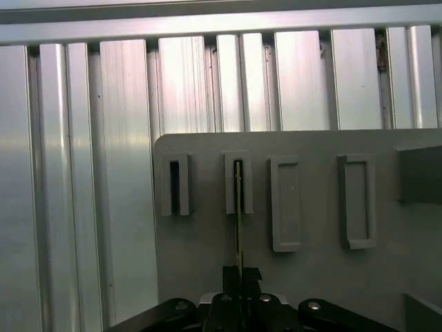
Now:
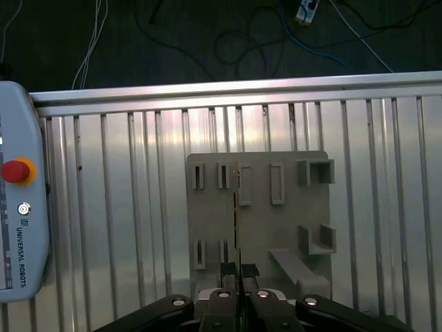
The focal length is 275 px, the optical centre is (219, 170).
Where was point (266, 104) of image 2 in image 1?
[329, 30]
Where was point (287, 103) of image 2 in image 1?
[372, 28]
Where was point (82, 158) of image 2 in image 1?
out of view
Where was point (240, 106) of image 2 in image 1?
[273, 32]
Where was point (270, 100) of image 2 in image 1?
[337, 21]
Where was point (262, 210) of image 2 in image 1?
[323, 260]
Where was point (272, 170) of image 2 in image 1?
[347, 171]
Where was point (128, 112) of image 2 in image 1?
[30, 45]
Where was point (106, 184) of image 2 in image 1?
out of view
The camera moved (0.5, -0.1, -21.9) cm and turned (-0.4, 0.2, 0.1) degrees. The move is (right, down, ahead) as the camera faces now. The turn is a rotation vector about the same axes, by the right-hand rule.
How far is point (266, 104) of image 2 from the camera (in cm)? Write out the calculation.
In image 1: (329, 30)
Lens distortion: small
With the camera's turn undone = (329, 30) rotated by (0.4, -0.2, -0.1) degrees = (328, 28)
Parallax in y = 28 - 104 = -76 px
Pixels from centre = 28 - 170 = -142 px
Depth = (focal length × move down - pixels from centre × move ahead) / parallax = (275 × (-0.1) - (-142) × (-21.9)) / (-76) = (-27.5 - 3109.8) / (-76) = -3137.3 / (-76) = 41.3 cm
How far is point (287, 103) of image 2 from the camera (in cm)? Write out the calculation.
In image 1: (372, 28)
Lens distortion: small
With the camera's turn undone = (372, 28) rotated by (0.4, -0.2, -0.1) degrees = (371, 26)
Parallax in x = 371 - 287 = 84 px
Pixels from centre = 371 - 219 = 152 px
Depth = (focal length × move right - pixels from centre × move ahead) / parallax = (275 × 0.5 - 152 × (-21.9)) / 84 = (137.5 - (-3328.8)) / 84 = 3466.3 / 84 = 41.3 cm
